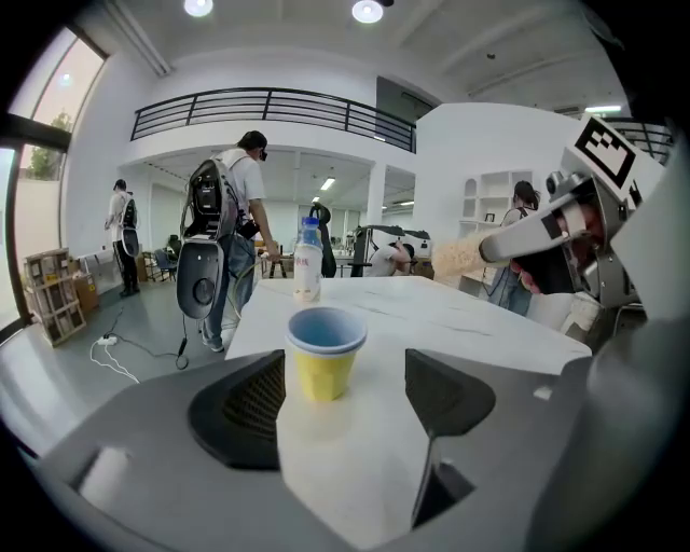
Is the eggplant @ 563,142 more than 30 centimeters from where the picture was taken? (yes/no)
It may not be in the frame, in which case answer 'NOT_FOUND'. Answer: NOT_FOUND
From the camera's point of view, is the cup @ 325,353 or the surface at 341,212 farther away? It may not be in the frame, in which case answer 'NOT_FOUND'. Answer: the surface at 341,212
What's the distance from my viewpoint to the surface at 394,283? Answer: 60 centimeters
what is distance between the surface at 359,395 and the surface at 287,412 Answer: 8 centimeters
